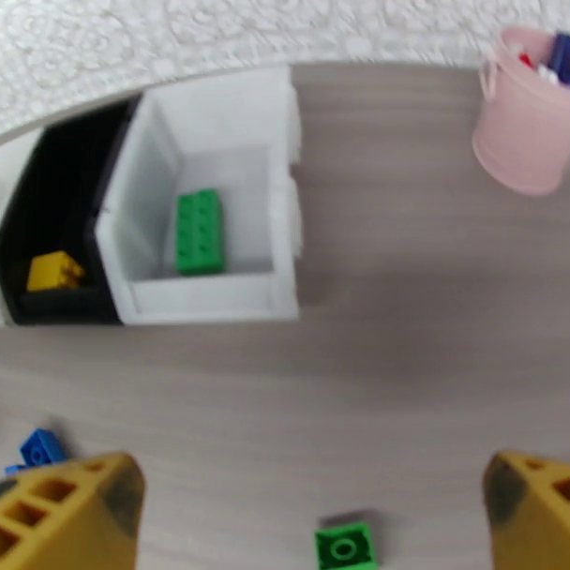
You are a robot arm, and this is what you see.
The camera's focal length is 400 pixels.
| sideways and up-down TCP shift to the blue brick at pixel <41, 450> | 207 millimetres to the left / 119 millimetres down |
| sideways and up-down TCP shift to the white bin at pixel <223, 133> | 83 millimetres to the left / 60 millimetres up |
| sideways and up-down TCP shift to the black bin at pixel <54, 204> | 246 millimetres to the left / 18 millimetres up |
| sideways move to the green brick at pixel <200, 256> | 83 millimetres to the left |
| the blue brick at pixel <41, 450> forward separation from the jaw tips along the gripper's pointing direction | 76 millimetres |
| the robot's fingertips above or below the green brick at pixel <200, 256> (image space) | below |
